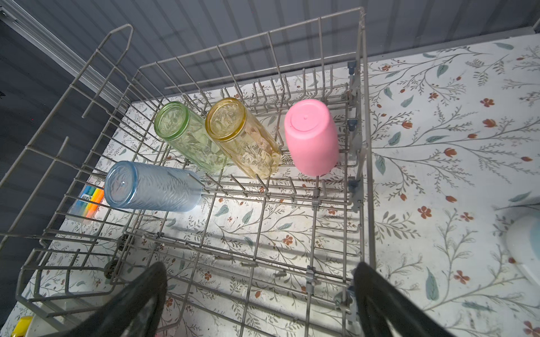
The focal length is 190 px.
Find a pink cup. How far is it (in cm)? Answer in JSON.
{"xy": [310, 125], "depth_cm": 23.9}
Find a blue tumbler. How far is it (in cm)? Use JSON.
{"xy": [141, 186], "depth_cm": 27.9}
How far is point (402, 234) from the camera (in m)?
0.28
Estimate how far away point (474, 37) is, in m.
0.38
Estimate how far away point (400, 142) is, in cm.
33.5
